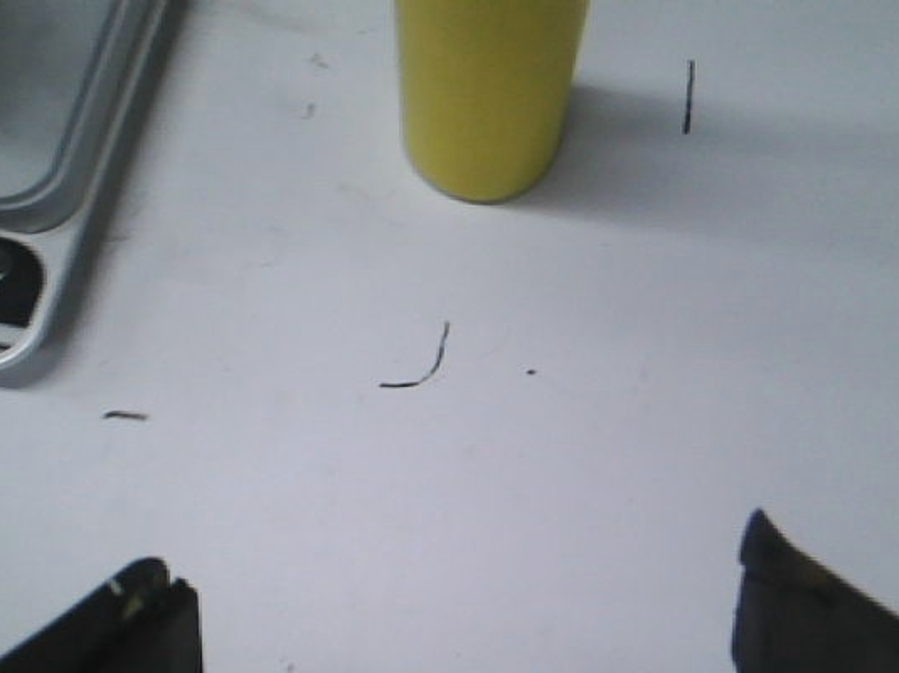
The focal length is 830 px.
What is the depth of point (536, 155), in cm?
31.6
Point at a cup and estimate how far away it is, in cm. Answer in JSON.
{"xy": [485, 63], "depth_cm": 25.9}
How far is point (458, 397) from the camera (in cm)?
30.5
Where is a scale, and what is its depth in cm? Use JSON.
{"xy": [32, 88], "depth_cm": 30.1}
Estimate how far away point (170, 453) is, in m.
0.295
